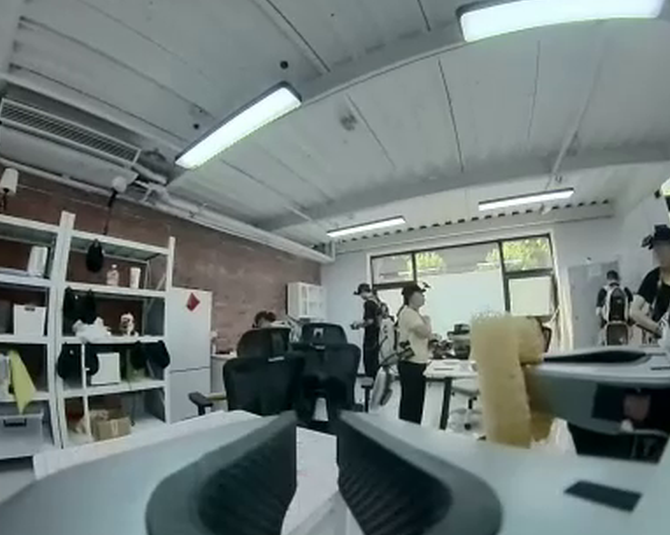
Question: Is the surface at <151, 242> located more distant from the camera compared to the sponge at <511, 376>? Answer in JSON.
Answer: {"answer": true}

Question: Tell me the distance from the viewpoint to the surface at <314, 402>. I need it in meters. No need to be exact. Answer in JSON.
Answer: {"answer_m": 1.6}

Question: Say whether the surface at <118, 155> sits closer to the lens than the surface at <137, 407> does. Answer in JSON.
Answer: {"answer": true}

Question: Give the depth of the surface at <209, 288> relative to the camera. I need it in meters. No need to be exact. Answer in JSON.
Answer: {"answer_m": 3.3}

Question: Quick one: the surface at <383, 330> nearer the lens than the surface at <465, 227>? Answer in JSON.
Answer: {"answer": true}

